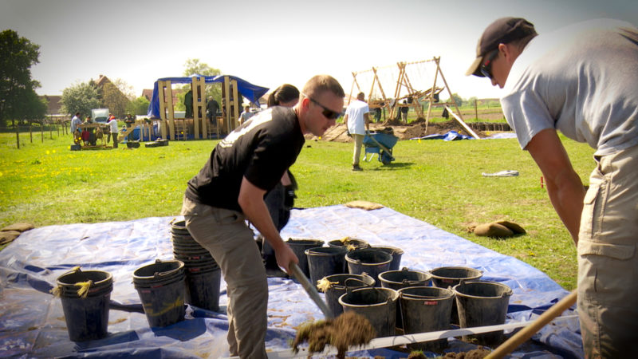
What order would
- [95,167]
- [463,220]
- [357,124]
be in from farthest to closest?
[95,167], [357,124], [463,220]

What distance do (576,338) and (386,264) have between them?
165 cm

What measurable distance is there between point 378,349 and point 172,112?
26656 millimetres

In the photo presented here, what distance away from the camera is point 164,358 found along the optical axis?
134 inches

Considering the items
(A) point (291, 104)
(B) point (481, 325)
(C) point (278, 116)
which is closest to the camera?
(C) point (278, 116)

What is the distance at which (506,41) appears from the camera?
2.35 m

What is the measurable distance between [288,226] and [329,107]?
4.60 metres

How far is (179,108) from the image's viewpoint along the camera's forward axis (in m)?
73.7

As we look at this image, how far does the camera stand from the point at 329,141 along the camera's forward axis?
26.6 metres

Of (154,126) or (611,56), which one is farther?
(154,126)

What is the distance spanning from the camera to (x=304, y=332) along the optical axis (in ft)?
9.84

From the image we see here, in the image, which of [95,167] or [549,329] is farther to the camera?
[95,167]

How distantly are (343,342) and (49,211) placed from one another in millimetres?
7990

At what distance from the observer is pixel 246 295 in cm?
290

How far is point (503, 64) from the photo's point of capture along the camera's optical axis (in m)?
2.41

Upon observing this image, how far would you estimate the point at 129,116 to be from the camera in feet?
94.6

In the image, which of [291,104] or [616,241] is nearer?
[616,241]

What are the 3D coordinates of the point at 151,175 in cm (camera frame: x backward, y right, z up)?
(-1339, -479, 13)

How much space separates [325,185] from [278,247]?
8.06 m

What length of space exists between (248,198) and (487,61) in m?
1.49

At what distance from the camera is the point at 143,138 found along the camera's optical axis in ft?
96.2

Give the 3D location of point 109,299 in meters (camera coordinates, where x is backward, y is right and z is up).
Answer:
(-4.05, -1.81, -1.04)

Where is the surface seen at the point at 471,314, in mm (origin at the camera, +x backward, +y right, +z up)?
(-3682, 1203, -1065)
